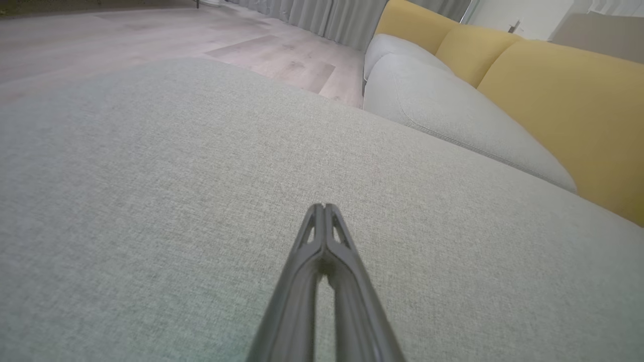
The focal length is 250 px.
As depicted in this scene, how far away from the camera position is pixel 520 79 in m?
1.085

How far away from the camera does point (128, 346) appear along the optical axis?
10.7 centimetres

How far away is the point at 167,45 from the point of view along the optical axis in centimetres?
136.7

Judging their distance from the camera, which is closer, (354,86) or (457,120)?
(457,120)

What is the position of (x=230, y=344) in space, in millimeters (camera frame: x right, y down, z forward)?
(-45, 75, 119)

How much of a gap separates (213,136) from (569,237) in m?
0.399

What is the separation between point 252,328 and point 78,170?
0.157 metres

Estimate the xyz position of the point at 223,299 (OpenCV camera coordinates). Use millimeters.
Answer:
(-53, 58, 131)

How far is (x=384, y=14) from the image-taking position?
241.8 cm

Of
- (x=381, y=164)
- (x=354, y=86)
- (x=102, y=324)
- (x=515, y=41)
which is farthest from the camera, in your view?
(x=354, y=86)

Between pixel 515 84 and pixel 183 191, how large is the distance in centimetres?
145.9

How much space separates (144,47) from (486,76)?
1.894 meters

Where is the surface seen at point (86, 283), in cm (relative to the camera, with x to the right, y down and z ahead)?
(-11.7, 4.5, 11.7)

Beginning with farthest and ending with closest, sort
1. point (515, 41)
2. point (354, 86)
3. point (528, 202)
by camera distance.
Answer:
point (354, 86) > point (515, 41) > point (528, 202)

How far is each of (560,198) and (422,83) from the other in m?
0.610

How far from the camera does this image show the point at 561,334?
0.563 ft

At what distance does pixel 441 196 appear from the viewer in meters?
0.250

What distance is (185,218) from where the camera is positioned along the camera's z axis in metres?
0.156

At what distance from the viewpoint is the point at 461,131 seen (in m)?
0.602

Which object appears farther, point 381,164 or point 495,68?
point 495,68

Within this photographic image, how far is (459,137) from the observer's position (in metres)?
0.590

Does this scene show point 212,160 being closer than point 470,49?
Yes

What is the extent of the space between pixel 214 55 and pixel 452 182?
65.27 inches
